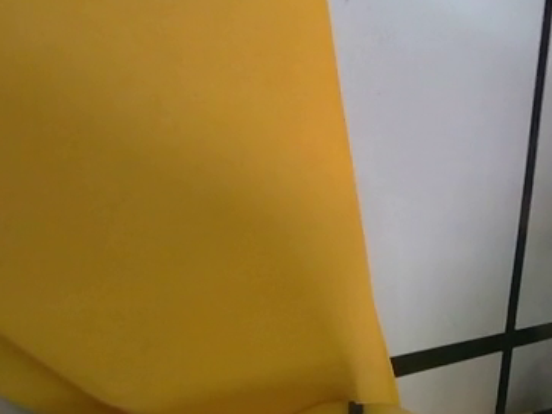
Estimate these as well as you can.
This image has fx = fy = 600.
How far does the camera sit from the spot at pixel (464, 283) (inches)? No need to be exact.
Roughly 4 inches.

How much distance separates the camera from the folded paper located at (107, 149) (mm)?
Roughly 61 millimetres.

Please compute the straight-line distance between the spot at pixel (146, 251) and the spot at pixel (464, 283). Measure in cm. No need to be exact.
Roughly 7 centimetres.

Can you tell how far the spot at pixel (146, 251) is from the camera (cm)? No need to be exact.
Roughly 7 centimetres.

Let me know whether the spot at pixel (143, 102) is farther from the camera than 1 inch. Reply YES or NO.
YES.

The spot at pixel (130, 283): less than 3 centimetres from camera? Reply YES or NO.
NO.

